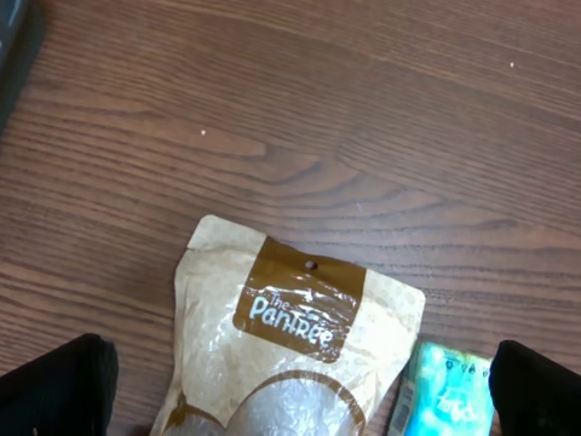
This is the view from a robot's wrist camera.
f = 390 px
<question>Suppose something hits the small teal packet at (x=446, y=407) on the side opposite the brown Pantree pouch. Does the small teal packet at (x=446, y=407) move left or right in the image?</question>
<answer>left</answer>
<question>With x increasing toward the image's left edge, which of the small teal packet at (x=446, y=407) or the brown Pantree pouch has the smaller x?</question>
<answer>the small teal packet</answer>
